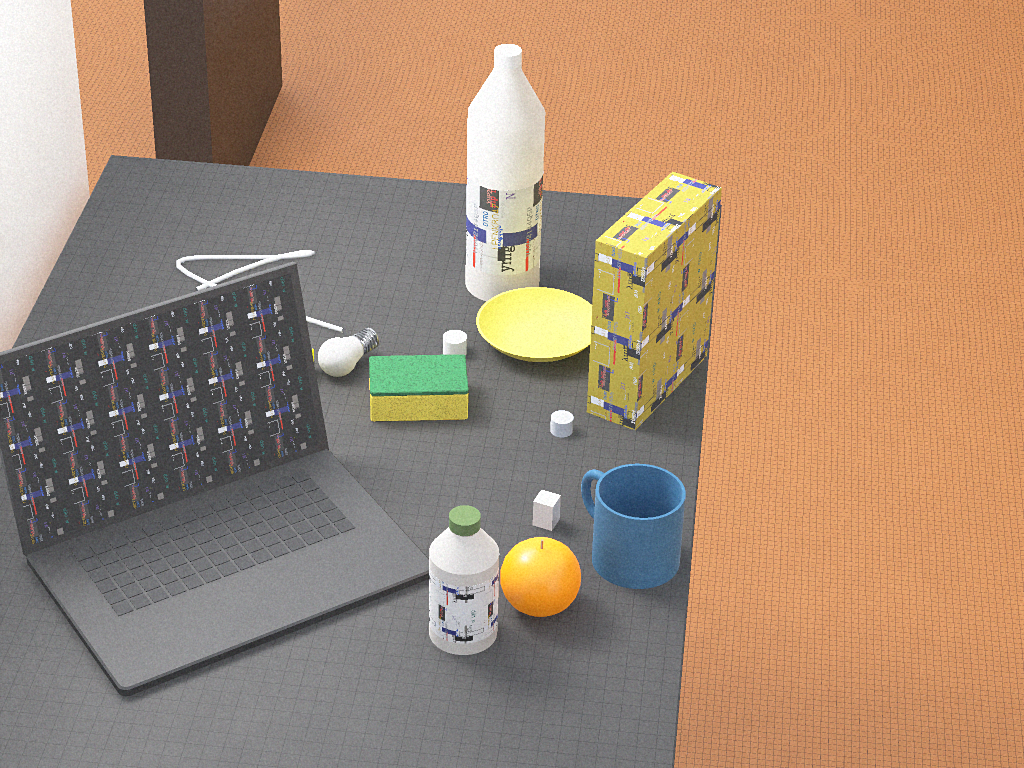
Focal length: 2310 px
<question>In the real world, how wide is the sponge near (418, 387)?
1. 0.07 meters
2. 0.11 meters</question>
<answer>2</answer>
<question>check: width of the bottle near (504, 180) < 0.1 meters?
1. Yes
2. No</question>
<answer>1</answer>
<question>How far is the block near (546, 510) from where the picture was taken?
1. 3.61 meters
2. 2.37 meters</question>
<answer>2</answer>
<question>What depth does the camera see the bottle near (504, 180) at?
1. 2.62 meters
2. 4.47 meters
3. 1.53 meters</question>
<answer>1</answer>
